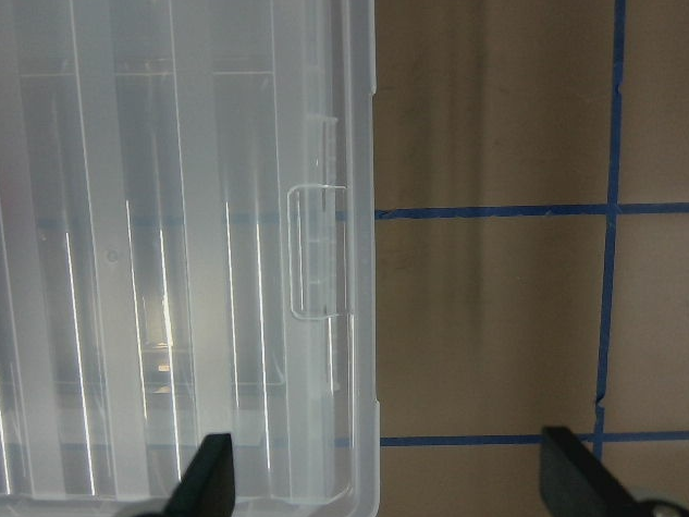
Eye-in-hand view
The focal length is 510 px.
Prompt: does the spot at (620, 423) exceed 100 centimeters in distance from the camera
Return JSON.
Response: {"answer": false}

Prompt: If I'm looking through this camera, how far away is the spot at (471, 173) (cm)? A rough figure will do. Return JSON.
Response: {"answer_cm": 49}

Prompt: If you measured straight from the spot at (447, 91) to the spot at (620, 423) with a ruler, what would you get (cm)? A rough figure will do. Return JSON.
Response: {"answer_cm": 39}

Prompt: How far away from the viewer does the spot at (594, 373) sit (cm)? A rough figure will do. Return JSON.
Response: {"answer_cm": 52}

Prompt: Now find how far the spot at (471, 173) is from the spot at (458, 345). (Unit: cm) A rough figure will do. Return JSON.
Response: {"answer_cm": 17}

